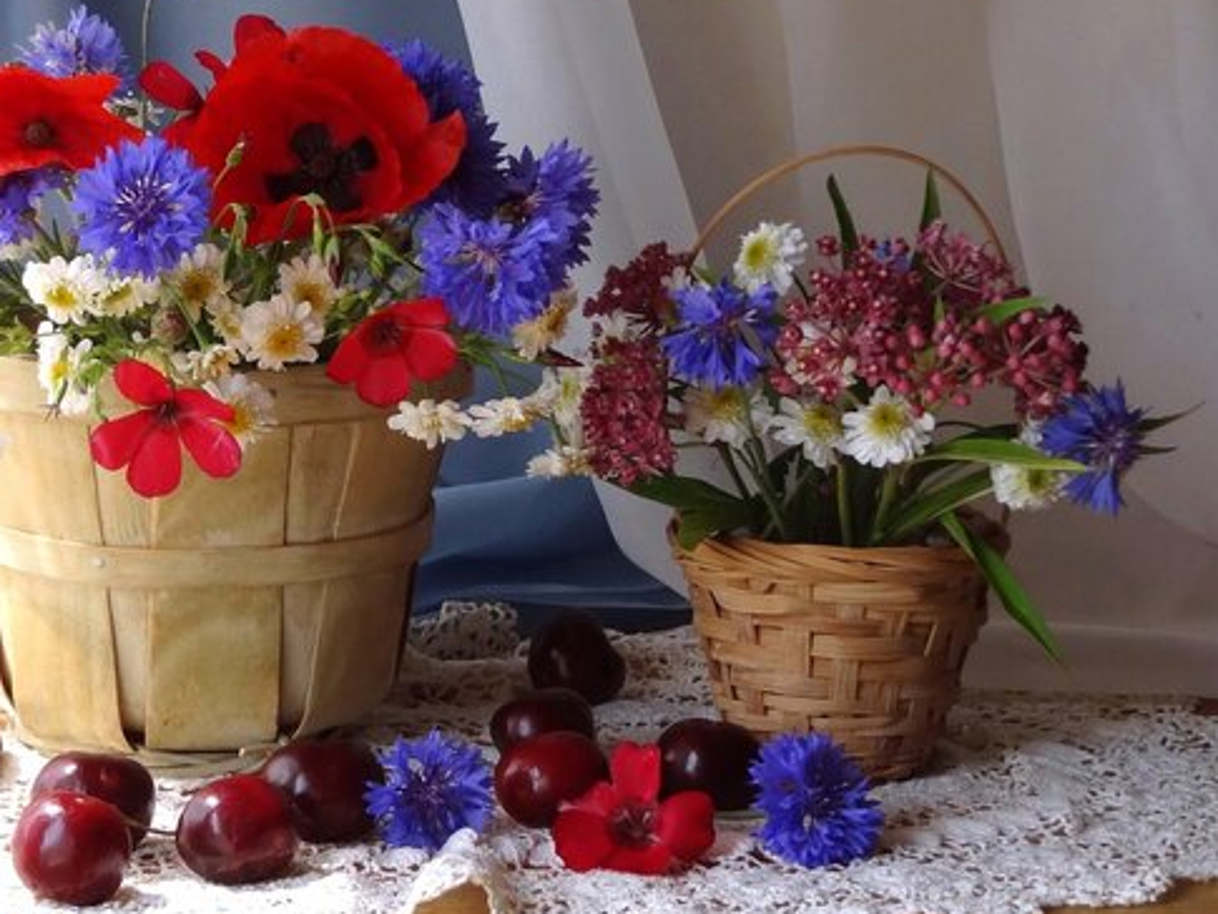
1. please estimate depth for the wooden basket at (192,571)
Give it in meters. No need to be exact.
Approx. 0.87 m
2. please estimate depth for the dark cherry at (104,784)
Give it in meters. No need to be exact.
Approx. 0.84 m
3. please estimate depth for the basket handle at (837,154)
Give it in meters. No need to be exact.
Approx. 0.91 m
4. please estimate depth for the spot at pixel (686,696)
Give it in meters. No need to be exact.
Approx. 0.99 m
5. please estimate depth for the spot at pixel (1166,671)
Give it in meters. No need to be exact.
Approx. 1.01 m
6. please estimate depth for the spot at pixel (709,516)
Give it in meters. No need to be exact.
Approx. 0.90 m
